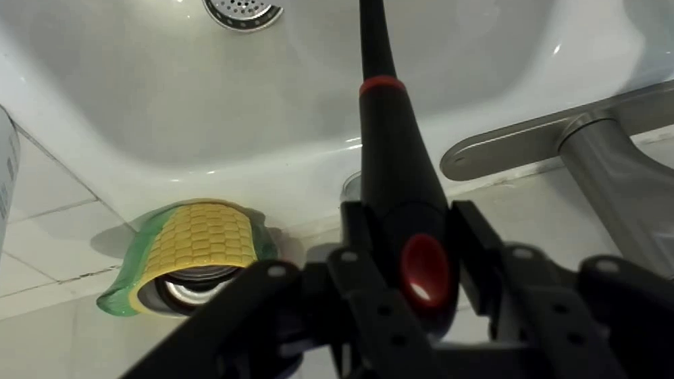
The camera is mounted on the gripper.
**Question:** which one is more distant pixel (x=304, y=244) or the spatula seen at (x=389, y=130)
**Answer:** pixel (x=304, y=244)

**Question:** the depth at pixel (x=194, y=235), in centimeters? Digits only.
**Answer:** 39.7

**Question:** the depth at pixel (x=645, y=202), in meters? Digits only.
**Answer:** 0.378

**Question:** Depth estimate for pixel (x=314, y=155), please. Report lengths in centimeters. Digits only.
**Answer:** 40.2

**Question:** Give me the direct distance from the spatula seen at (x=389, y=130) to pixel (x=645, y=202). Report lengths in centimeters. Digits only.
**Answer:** 28.4

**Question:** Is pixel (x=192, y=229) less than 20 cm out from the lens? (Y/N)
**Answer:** N.

